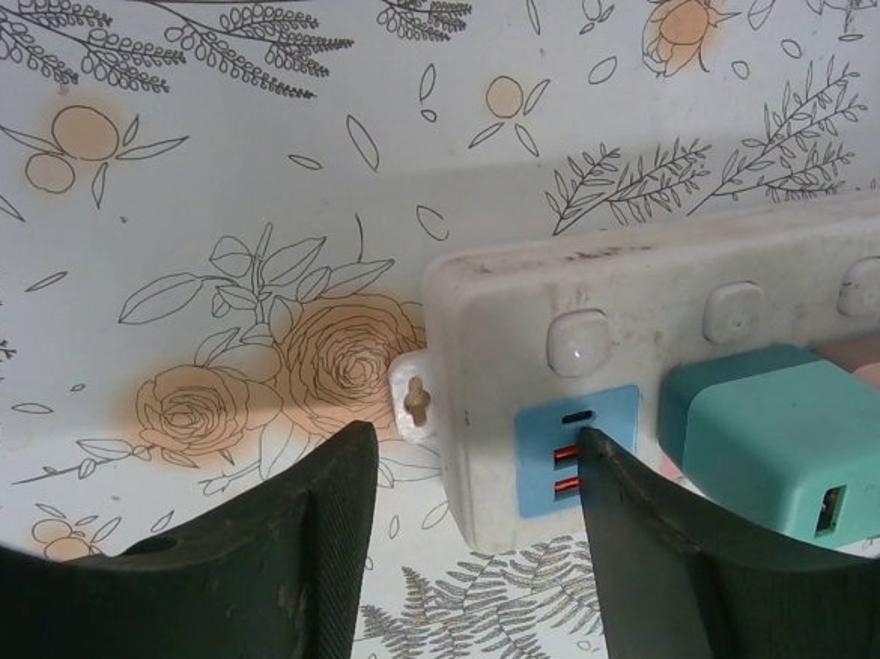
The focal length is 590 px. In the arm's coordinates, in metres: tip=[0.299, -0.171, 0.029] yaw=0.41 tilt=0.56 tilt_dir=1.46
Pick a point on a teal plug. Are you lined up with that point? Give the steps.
Teal plug: at (792, 443)
Where the gripper would land: (474, 436)
Offset right in the picture ≈ 0.052 m
Offset up in the picture ≈ 0.014 m
Picture right, in the arm's axes = (cos(yaw), sin(yaw)) = (cos(0.41), sin(0.41)) = (0.917, 0.399)
Picture up, in the arm's axes = (-sin(yaw), cos(yaw)) = (-0.399, 0.917)
Move = offset right * picture right + offset up * picture up = 0.052 * (0.917, 0.399) + 0.014 * (-0.399, 0.917) = (0.042, 0.034) m
New position = tip + move = (0.299, -0.171) + (0.042, 0.034) = (0.341, -0.137) m
Length of the move = sqrt(0.042^2 + 0.034^2) = 0.054 m
Lined up (within 0.02 m)? 0.054 >= 0.02, so no
